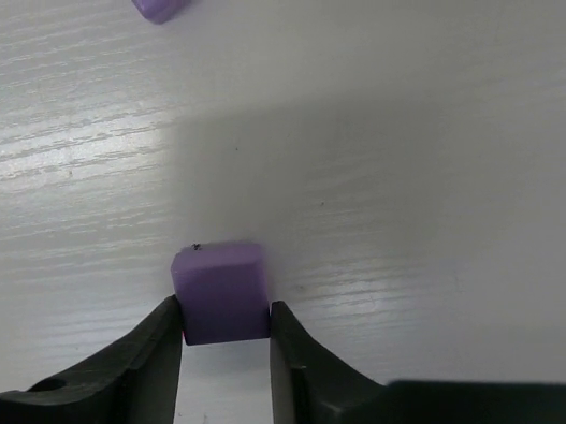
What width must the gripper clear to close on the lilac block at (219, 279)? Approximately 2.9 cm.
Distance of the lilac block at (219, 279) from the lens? Around 13.3 cm.
